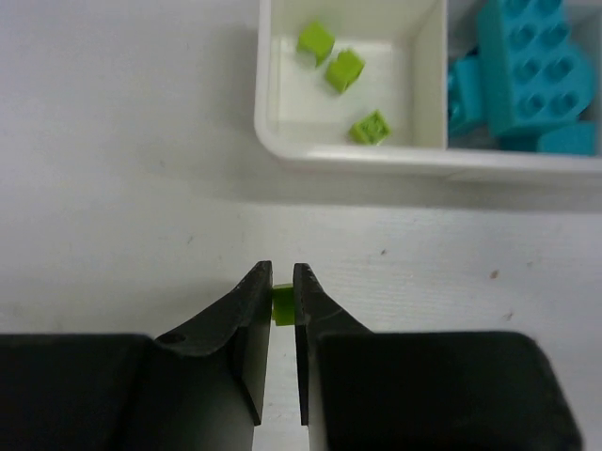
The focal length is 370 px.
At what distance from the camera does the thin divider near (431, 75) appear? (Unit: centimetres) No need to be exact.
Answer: 19 cm
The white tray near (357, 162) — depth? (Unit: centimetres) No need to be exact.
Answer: 16 cm
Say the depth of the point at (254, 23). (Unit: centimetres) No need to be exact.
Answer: 21 cm
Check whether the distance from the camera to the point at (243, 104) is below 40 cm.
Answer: yep
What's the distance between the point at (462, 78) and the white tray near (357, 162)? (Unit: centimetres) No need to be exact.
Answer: 8 cm
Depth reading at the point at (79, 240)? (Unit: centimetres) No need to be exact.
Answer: 20 cm
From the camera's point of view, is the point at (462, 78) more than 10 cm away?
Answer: yep
